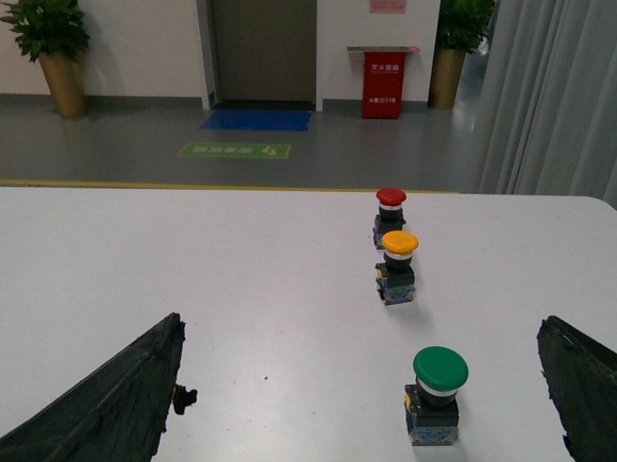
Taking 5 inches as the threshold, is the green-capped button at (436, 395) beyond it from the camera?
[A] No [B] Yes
B

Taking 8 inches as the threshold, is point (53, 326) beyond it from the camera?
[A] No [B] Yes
B

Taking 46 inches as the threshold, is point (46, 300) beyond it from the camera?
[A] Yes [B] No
B

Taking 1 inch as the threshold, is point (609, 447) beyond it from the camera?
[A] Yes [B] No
A

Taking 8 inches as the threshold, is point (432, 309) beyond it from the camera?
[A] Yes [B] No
A

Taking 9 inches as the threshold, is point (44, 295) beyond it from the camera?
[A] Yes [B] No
A

